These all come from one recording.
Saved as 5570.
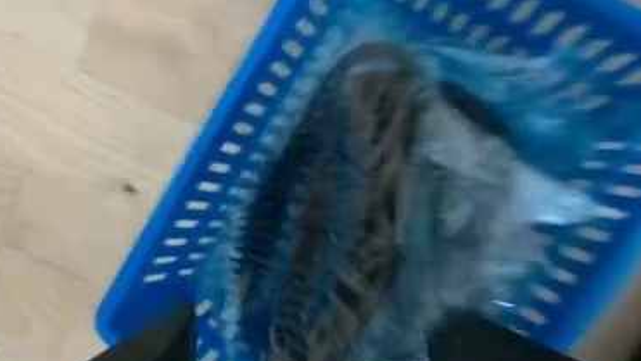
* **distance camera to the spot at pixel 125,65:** 9.6 inches
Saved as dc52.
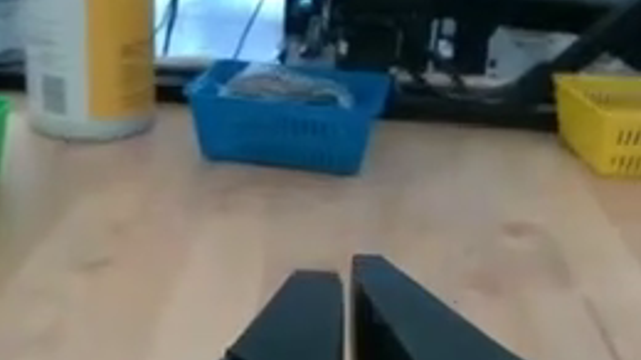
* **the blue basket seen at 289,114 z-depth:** 23.4 inches
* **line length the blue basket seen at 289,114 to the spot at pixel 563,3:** 24.9 inches
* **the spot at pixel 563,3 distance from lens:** 42.8 inches
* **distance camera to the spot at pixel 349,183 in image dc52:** 23.2 inches
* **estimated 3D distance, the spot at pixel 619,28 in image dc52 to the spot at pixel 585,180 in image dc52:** 7.9 inches
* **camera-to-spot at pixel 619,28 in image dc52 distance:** 29.5 inches
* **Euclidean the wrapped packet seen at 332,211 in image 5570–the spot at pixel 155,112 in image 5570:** 4.0 inches
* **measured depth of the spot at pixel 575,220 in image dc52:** 22.0 inches
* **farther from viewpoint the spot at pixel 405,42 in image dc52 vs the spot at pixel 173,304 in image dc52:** the spot at pixel 405,42 in image dc52
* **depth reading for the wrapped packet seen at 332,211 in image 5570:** 7.3 inches
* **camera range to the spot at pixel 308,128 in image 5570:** 7.4 inches
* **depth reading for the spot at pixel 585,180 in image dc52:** 24.6 inches
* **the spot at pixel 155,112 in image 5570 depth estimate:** 9.5 inches
